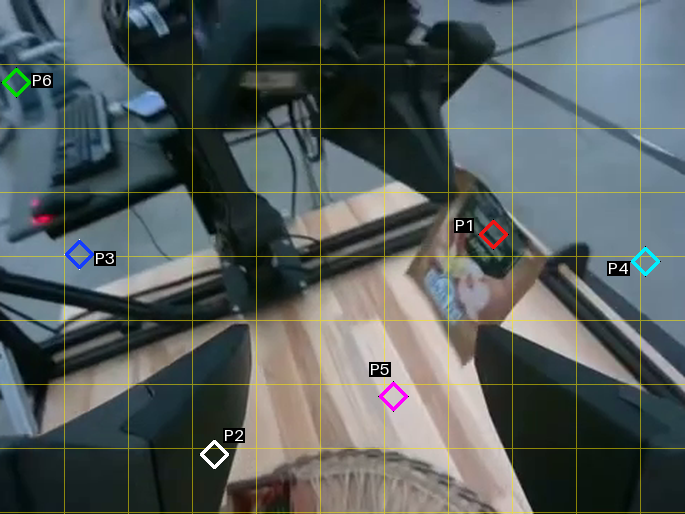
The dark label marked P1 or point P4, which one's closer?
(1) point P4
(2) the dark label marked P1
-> (2)
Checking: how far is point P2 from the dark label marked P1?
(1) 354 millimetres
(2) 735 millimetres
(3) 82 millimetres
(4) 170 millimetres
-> (4)
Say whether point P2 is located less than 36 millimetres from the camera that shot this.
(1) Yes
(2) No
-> (2)
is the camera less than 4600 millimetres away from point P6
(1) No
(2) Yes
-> (2)
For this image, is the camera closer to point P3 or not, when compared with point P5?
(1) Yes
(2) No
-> (2)
